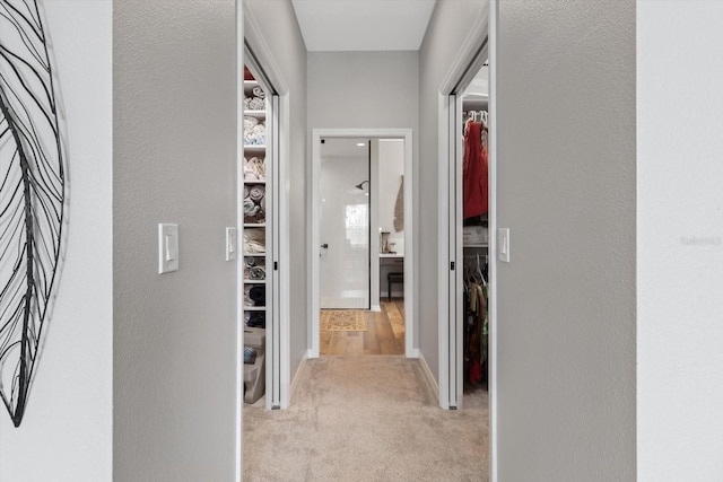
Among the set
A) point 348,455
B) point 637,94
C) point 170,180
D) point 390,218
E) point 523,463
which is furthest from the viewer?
point 390,218

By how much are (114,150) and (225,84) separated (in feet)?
2.29

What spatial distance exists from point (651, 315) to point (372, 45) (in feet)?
10.2

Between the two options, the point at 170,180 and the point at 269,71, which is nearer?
the point at 170,180

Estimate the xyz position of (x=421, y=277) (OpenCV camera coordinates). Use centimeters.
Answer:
(48, 29, 320)

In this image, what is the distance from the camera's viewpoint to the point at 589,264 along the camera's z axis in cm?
90

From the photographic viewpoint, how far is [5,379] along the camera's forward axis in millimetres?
816

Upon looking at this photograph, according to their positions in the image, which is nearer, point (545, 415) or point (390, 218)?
point (545, 415)

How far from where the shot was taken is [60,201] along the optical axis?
79 cm

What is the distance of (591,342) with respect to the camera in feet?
2.96

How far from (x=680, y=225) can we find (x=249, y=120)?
2731 millimetres

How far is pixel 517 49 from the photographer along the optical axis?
1.29 m

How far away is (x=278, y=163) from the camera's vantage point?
8.13 ft

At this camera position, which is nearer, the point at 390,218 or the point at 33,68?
the point at 33,68

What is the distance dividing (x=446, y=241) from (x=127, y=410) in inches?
77.5

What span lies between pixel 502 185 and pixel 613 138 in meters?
0.62

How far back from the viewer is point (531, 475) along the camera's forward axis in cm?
122

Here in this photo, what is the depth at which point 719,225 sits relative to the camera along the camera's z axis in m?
0.77

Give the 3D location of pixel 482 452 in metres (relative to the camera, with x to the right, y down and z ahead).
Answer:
(0.61, 1.06, 2.00)

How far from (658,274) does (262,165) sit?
2657 millimetres

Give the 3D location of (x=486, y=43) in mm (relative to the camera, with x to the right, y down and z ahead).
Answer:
(561, -889, 1793)

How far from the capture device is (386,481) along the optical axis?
178cm

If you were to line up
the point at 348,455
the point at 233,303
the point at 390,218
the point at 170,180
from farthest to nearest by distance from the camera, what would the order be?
the point at 390,218 > the point at 348,455 > the point at 233,303 > the point at 170,180
